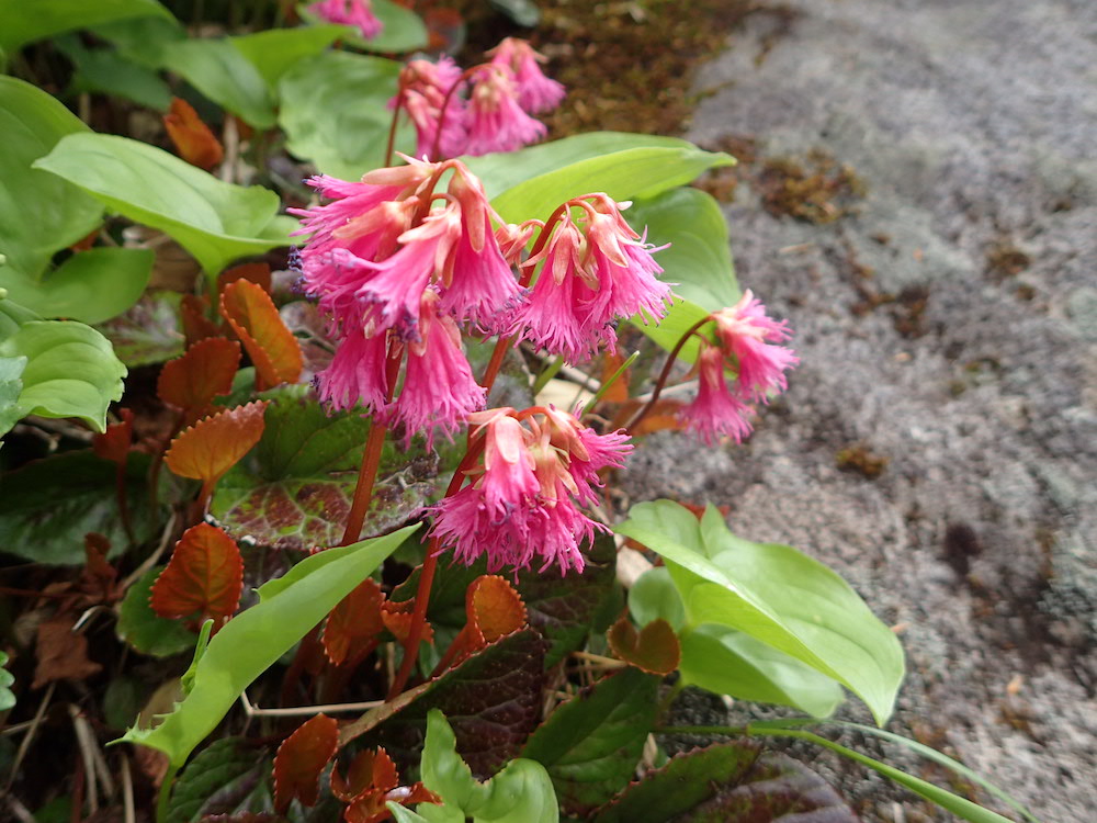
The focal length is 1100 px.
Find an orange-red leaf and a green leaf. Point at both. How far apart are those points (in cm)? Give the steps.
Orange-red leaf: at (262, 334), depth ≈ 21.7 cm
Green leaf: at (262, 640), depth ≈ 15.8 cm
Difference across the image ≈ 5.1 cm
Depth difference = 21.7 − 15.8 = 5.9 cm
Total distance = √(difference across the image² + depth difference²) = √(5.1² + 5.9²) = 7.8 cm
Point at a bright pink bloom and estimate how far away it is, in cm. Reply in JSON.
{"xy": [437, 379], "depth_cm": 16.1}
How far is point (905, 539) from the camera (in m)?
0.272
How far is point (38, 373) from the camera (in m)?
0.194
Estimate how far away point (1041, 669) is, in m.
0.241
